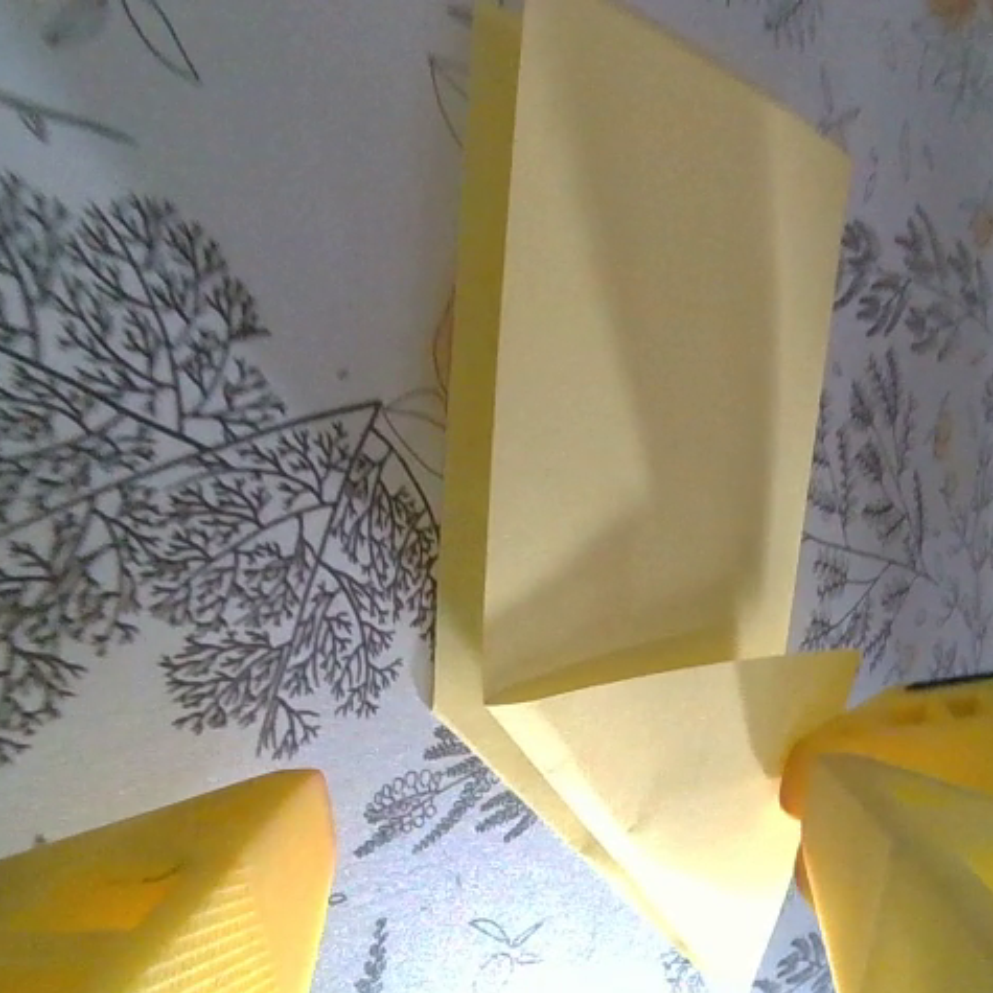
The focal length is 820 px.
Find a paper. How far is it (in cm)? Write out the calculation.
Location: (649, 398)
Edge pixels: (630, 897), (680, 42)
Apparent size = √((680 − 630)² + (897 − 42)²) = 856 px
Actual size ≈ 15.8 cm
Depth = focal length × actual size / apparent size = 820 × 15.8 / 856 = 15.1 cm
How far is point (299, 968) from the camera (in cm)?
8.4
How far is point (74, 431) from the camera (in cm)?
8.5
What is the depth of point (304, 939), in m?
0.09
